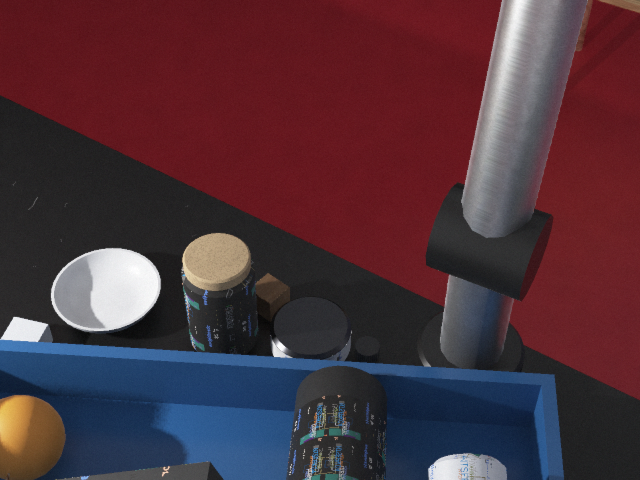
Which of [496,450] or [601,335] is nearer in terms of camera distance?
[496,450]

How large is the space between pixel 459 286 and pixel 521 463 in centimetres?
19.0

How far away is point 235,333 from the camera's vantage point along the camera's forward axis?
107.4 cm

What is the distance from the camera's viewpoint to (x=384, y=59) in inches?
117.38

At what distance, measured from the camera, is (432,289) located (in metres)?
2.398

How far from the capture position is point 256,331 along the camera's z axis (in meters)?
1.110

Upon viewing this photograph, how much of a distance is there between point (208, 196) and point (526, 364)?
432 millimetres

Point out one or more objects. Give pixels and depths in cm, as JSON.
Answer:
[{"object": "cube", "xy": [271, 295], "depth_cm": 113.0}, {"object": "can", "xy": [311, 330], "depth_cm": 109.4}]

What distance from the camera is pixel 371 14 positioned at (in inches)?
123.24

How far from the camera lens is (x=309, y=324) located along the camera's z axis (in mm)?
1099

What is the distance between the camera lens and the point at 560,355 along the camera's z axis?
2272 millimetres

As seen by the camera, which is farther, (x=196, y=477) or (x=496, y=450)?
(x=496, y=450)

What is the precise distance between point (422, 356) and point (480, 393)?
0.267 ft

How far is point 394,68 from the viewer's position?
2954 millimetres

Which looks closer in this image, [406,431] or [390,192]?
[406,431]

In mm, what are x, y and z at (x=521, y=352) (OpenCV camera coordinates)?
(205, 115, 1076)

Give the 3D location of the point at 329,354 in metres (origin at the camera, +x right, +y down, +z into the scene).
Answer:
(0.010, 0.117, 1.076)

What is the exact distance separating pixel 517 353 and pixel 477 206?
0.224 metres
